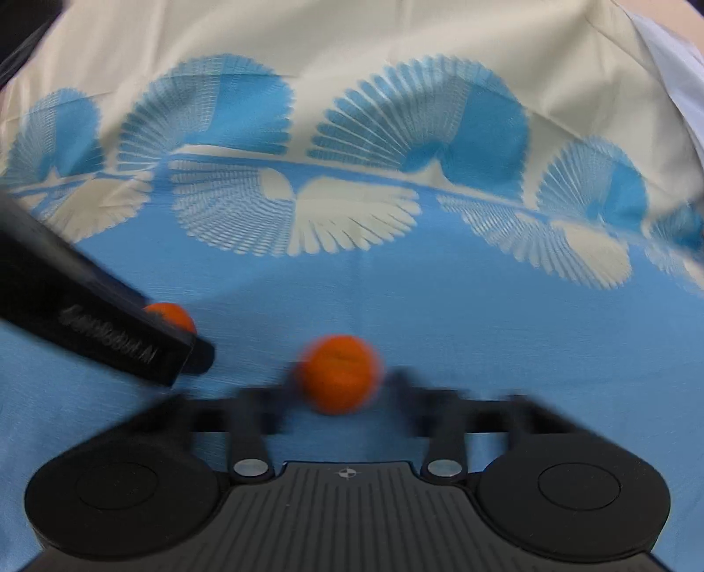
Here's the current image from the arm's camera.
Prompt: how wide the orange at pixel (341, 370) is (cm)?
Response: 3.2

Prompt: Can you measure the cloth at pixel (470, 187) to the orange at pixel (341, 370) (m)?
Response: 0.312

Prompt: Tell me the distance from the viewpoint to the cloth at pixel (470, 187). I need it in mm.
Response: 353

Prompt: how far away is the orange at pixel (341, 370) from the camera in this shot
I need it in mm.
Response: 123

